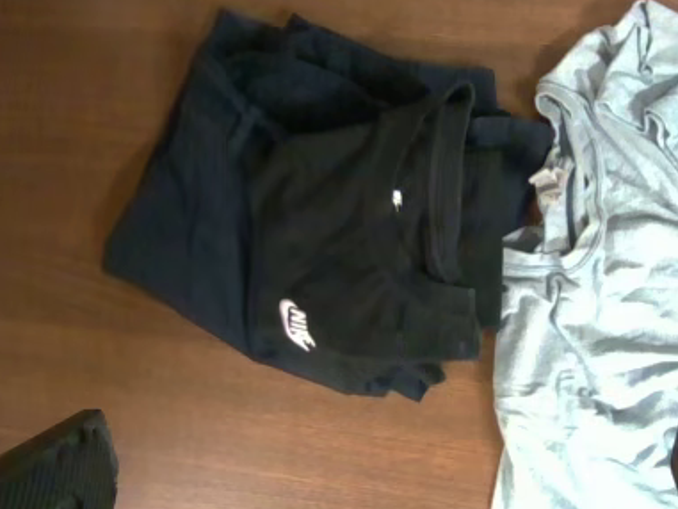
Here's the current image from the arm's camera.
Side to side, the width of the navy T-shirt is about 0.296 m.
